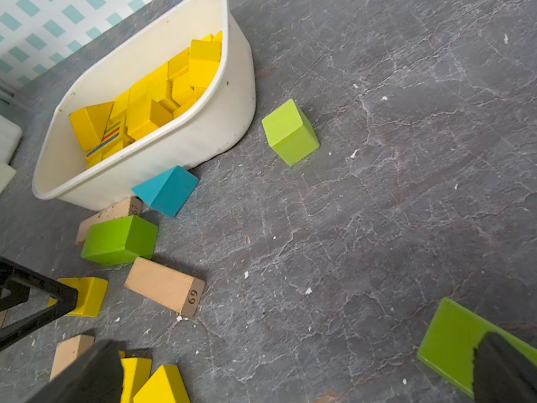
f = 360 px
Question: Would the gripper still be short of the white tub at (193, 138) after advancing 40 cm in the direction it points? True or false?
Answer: False

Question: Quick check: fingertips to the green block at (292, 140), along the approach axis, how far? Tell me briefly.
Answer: Estimated 18.2 cm.

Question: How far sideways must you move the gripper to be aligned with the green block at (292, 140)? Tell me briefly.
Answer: 0.2 cm to the left.

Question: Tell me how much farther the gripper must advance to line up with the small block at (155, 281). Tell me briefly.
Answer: Estimated 15.0 cm.

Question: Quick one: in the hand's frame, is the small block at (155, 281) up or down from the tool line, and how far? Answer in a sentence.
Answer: It's 11.5 cm down.

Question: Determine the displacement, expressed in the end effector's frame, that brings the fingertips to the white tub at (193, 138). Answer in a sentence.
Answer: Move the gripper 8.5 cm to the left, 2.6 cm down and 21.1 cm forward.

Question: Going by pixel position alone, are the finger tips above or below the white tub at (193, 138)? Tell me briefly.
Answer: In the picture, the finger tips are below the white tub at (193, 138).

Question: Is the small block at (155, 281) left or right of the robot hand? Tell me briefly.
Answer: Left, I think.

